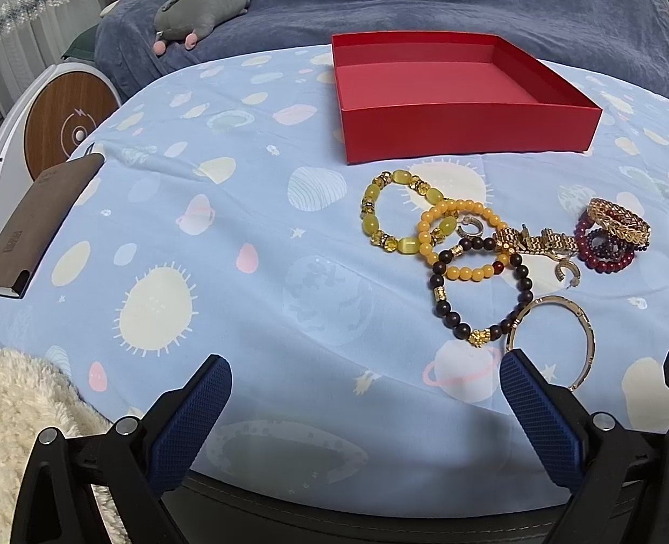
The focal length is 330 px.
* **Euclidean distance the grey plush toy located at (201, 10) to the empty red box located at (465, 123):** 112.7 cm
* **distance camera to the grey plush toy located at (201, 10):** 80.5 cm
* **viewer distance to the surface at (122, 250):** 23.3 cm
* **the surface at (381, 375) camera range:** 15.4 cm
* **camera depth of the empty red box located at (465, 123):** 22.1 cm
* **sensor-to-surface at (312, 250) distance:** 20.6 cm
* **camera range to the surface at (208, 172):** 27.4 cm
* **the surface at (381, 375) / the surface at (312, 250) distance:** 9.0 cm
